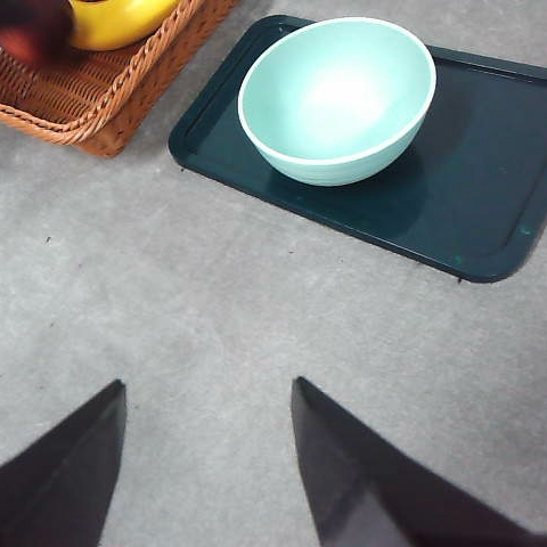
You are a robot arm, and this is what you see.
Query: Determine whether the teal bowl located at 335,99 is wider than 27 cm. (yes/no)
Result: No.
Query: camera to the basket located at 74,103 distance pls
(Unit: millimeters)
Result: 469 mm.
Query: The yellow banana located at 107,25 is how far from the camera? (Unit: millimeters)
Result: 445 mm.
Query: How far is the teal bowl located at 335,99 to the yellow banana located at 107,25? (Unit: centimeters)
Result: 21.1 cm.
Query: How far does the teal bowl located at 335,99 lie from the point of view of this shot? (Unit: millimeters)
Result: 375 mm.
